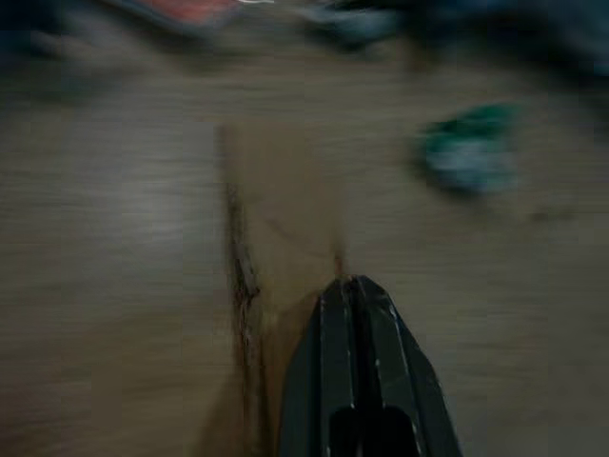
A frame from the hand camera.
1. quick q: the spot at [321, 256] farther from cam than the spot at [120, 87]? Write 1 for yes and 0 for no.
0
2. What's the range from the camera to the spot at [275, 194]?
13.0 centimeters
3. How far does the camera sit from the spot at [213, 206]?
12.3 centimeters
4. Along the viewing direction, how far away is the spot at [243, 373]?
9.6 centimeters
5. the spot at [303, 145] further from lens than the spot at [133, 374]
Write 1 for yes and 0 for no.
1
